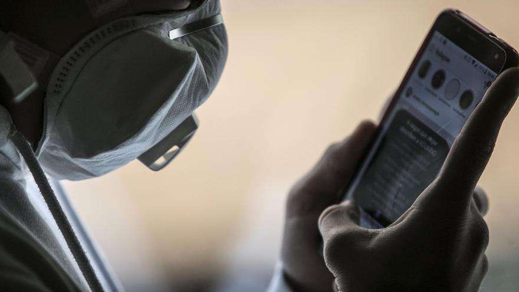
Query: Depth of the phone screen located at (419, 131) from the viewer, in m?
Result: 0.437 m from the camera.
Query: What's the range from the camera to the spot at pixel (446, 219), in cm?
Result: It's about 35.2 cm away.
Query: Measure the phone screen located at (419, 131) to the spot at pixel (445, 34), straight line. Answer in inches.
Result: roughly 2.1 in
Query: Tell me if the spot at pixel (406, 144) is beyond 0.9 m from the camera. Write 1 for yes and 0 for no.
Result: 0
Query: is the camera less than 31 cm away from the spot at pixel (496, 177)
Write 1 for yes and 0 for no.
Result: 0
